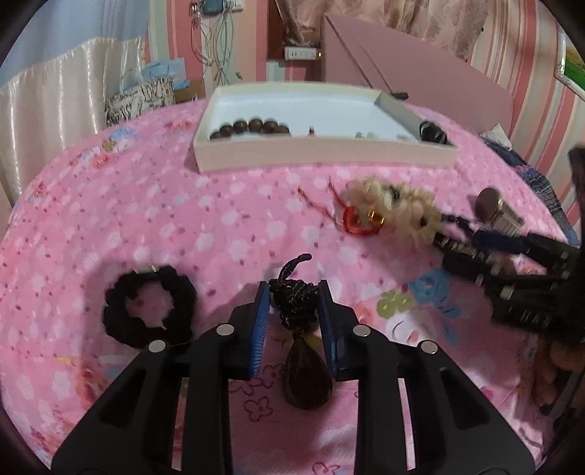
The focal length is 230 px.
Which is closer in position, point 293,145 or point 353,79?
point 293,145

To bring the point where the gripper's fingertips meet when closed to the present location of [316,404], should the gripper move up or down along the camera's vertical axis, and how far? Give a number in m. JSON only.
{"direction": "down", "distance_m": 0.046}

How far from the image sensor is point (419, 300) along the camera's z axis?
5.05 inches

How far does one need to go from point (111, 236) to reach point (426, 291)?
0.249 m

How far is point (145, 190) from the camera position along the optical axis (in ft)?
0.616

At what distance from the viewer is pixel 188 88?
0.633 meters

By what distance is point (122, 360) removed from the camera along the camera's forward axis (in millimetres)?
89

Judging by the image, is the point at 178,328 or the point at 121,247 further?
the point at 121,247

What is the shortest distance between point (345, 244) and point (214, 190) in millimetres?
121

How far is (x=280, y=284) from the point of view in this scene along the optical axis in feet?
0.375

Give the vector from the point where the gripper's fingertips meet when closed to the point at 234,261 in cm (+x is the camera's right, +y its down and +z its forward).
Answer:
(-3.8, -1.6, 1.4)

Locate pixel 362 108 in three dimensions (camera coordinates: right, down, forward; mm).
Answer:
(132, -233, 364)

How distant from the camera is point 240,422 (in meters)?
0.080

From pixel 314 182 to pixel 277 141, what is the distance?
0.168ft

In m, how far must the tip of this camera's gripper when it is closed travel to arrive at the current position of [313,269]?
0.022

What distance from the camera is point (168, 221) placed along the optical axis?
0.536 ft

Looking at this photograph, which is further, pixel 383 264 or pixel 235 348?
pixel 383 264

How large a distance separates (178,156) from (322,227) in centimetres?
18.7

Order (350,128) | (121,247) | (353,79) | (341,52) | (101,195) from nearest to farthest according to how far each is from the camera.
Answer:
1. (121,247)
2. (101,195)
3. (350,128)
4. (341,52)
5. (353,79)

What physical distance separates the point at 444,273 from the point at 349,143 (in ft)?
0.488

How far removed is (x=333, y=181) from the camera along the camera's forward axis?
208mm

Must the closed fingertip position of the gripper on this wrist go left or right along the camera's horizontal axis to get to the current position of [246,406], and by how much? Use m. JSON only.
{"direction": "left", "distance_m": 0.022}

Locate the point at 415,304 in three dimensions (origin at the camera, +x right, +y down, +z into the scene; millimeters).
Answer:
(80, 47, 126)

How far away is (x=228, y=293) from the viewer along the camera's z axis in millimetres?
129

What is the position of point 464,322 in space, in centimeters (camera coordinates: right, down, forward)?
(11.9, 6.2, 11.5)

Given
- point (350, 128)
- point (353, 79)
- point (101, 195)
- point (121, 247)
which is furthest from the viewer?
point (353, 79)

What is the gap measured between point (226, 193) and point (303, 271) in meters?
0.099
